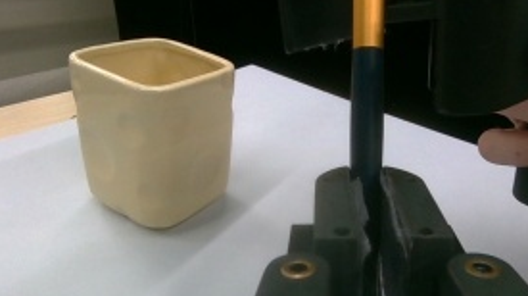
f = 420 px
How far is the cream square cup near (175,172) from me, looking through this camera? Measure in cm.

27.1 cm

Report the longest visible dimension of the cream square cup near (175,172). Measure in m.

0.137 m

